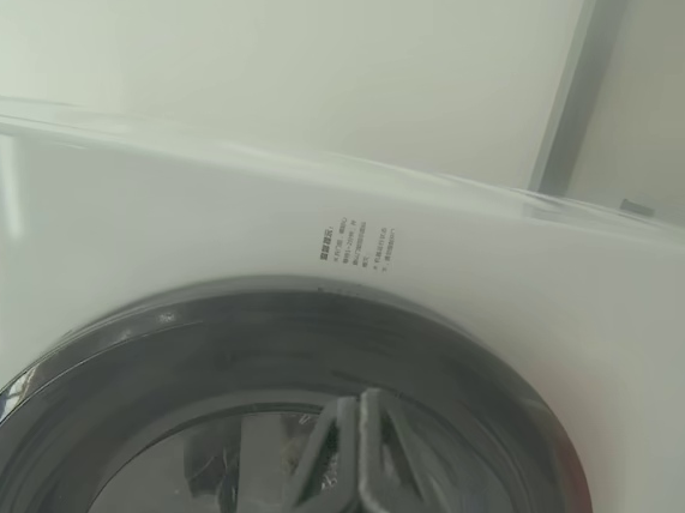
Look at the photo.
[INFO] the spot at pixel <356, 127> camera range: 91.0 centimetres
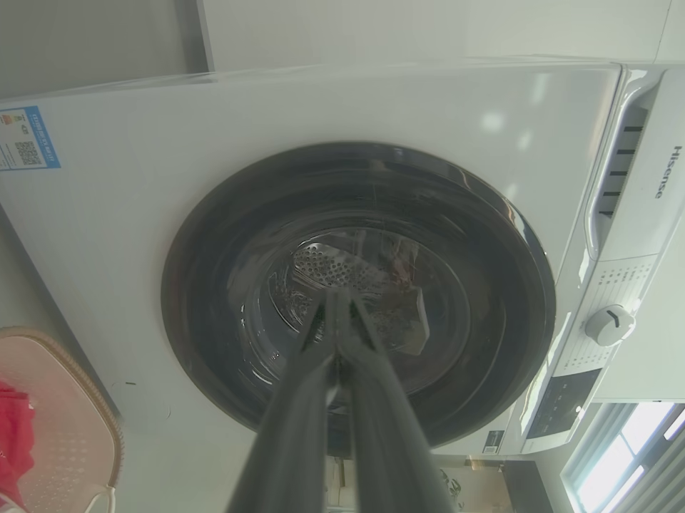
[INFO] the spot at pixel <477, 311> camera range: 42.8 centimetres
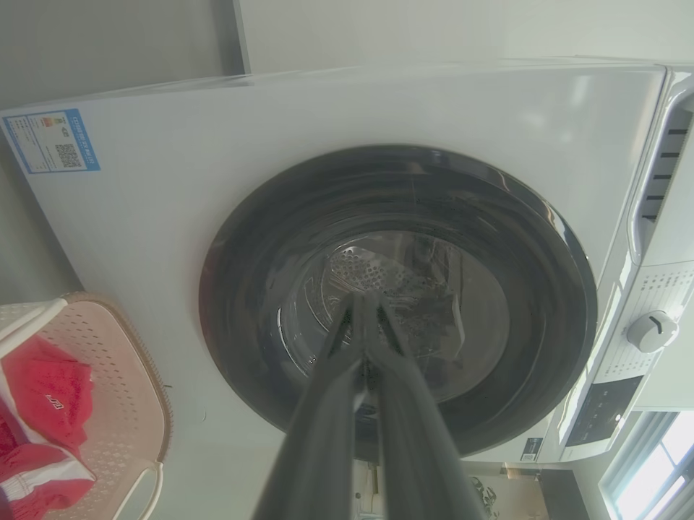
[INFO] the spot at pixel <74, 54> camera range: 56.6 centimetres
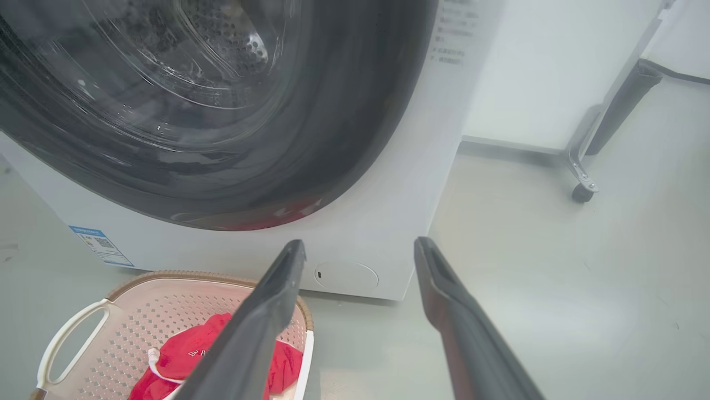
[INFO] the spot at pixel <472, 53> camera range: 20.6 centimetres
